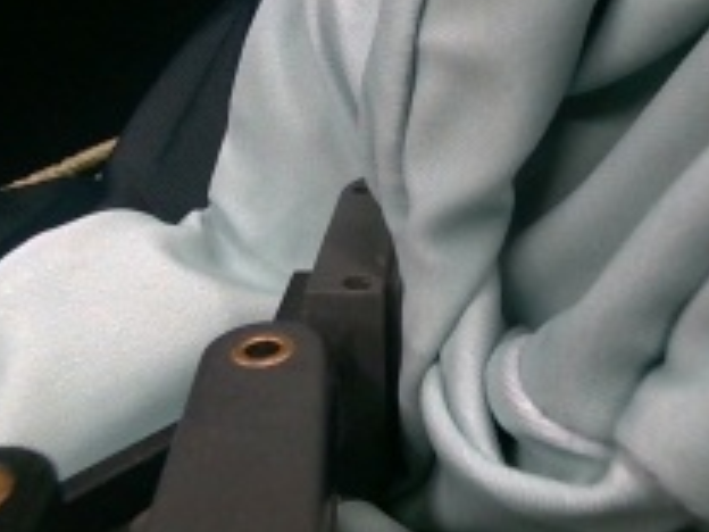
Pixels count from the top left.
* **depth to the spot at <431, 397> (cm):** 7.6
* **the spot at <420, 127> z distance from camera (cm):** 7.2
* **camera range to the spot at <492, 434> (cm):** 7.3
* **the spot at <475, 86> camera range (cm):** 6.7
